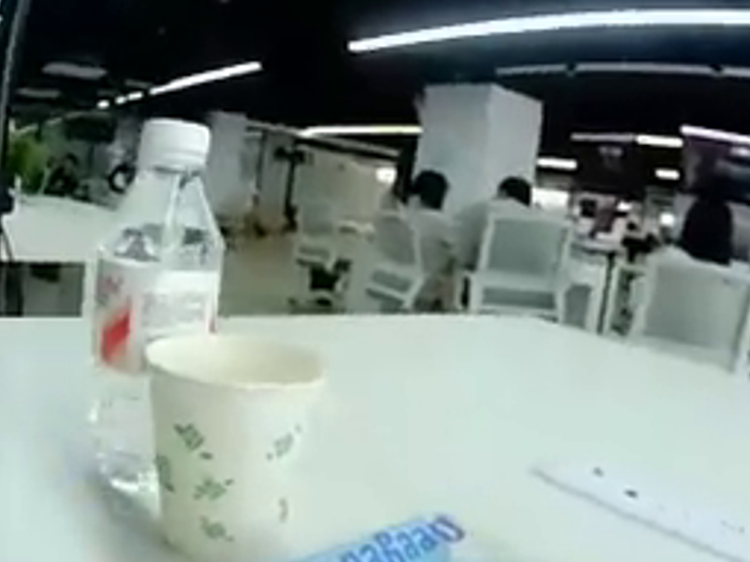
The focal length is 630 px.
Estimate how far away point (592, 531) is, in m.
0.307
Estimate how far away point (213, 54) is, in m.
5.430
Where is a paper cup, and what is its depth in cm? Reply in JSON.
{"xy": [233, 398], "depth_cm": 21.9}
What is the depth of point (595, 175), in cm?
352.9
